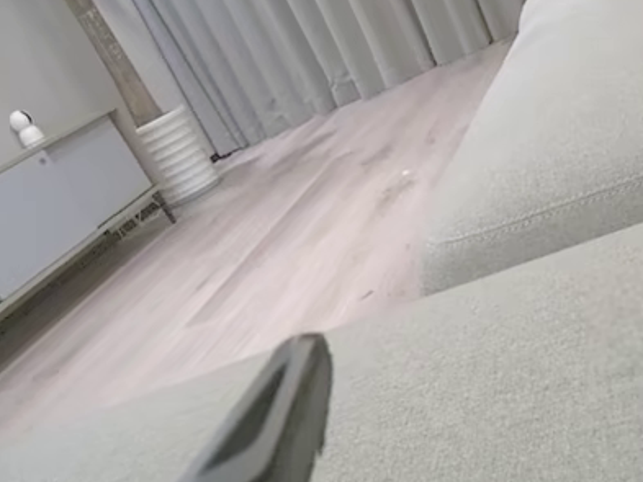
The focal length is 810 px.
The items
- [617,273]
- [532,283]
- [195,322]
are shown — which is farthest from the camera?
[195,322]

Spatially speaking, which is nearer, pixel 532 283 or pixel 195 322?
pixel 532 283

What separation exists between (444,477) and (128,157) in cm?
317.9

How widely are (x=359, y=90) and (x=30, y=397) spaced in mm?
2461

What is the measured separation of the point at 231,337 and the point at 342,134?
5.885 feet

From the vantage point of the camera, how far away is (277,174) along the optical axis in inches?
131.30

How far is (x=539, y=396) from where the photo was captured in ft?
1.059

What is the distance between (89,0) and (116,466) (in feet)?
11.475

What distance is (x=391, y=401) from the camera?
1.278 ft

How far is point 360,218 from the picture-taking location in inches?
86.52

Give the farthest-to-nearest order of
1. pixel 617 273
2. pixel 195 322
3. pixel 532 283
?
1. pixel 195 322
2. pixel 532 283
3. pixel 617 273

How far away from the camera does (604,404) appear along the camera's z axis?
0.969ft

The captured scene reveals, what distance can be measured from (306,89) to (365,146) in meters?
1.353

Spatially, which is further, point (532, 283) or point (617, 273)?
point (532, 283)

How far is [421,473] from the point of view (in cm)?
32.1

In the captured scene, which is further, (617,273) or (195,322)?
(195,322)

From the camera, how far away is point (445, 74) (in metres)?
3.610

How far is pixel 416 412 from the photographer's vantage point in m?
0.367

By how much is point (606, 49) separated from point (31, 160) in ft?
7.831

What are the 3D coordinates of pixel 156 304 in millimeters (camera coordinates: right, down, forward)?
(-460, 187, 2427)

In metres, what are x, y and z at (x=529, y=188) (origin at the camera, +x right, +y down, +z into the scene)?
(0.181, -0.047, 0.690)

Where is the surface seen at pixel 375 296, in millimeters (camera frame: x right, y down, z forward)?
(110, 113, 1636)

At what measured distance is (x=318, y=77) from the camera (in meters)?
4.214
